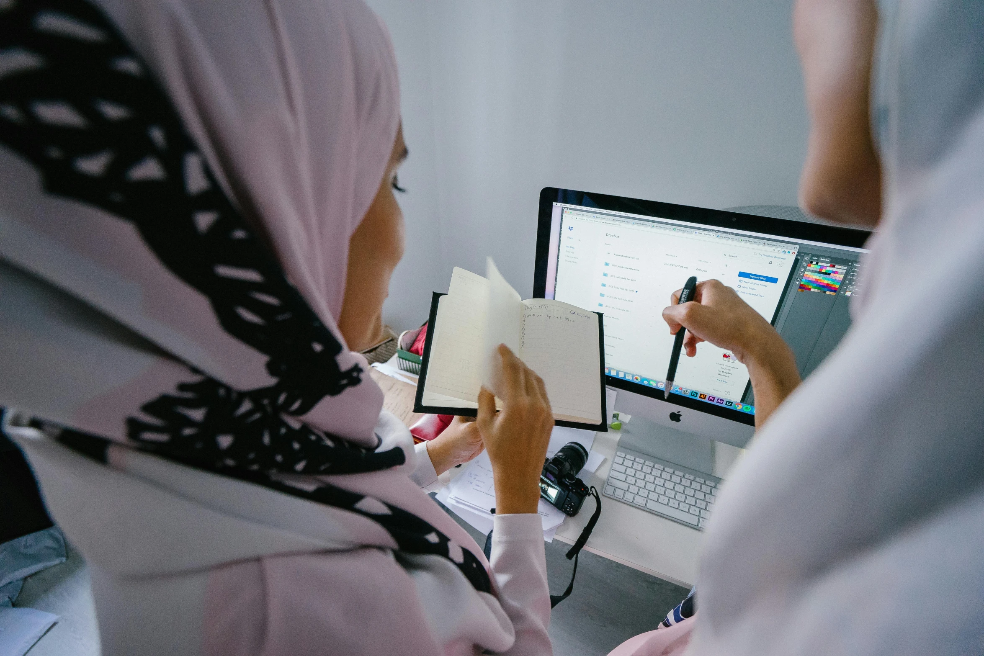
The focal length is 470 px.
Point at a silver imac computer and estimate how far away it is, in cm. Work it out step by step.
Position in the image: (640, 338)
Edge pixels: (678, 518), (693, 209)
Size in pixels = sqrt((693 - 678)^2 + (518 - 209)^2) = 309 px
True size ≈ 47.0 cm
Distance from the camera = focal length * true size / size in pixels = 470 * 47.0 / 309 = 71.5 cm
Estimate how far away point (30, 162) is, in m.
0.272
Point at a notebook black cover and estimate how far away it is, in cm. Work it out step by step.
Position in the image: (474, 410)
Edge pixels: (421, 369), (604, 389)
Size in pixels = sqrt((604 - 421)^2 + (389 - 369)^2) = 184 px
True size ≈ 24.9 cm
Distance from the camera = focal length * true size / size in pixels = 470 * 24.9 / 184 = 63.6 cm
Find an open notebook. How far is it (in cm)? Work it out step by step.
Position in the image: (524, 333)
Edge pixels: (427, 331), (602, 369)
Size in pixels = sqrt((602 - 427)^2 + (369 - 331)^2) = 179 px
True size ≈ 25.3 cm
Distance from the camera = focal length * true size / size in pixels = 470 * 25.3 / 179 = 66.4 cm
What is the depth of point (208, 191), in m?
0.305
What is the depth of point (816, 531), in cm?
31.4
